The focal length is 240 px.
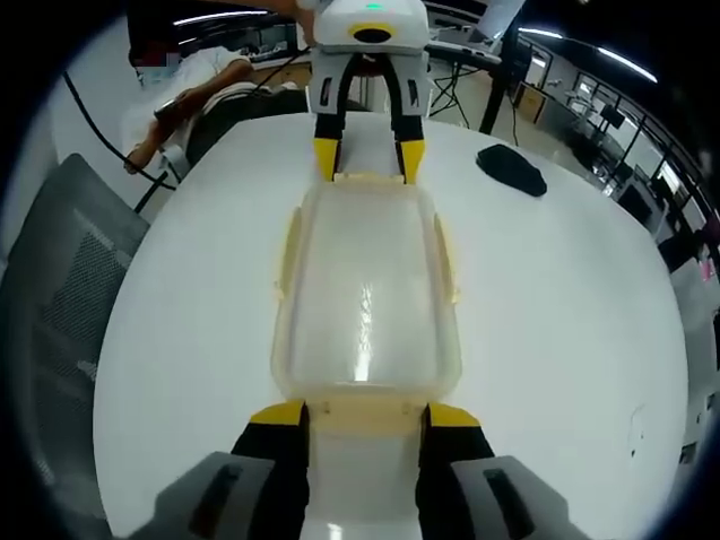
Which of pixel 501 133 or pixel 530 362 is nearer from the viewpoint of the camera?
pixel 530 362

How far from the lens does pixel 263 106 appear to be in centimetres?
58.7

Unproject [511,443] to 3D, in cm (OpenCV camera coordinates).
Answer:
(10.1, 11.2, 10.2)

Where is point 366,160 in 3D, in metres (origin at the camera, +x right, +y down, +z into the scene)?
(0.007, -0.121, 0.243)

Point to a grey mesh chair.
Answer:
(67,259)

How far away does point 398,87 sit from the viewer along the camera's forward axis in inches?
5.98

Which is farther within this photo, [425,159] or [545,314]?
[425,159]

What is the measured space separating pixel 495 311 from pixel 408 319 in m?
0.070

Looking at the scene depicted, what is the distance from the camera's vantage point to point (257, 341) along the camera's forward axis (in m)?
0.137

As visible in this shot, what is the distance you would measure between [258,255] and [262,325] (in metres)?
0.057

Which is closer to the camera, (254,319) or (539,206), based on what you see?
(254,319)

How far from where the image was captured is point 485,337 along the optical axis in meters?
0.142

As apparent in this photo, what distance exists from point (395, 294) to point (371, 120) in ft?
0.964

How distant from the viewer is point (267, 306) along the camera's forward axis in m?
0.150

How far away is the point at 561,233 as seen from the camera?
20.7 centimetres

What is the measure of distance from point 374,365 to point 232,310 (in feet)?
0.338

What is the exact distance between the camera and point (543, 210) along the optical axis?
224 millimetres

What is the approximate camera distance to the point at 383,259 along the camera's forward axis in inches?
6.50

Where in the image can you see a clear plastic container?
[365,293]
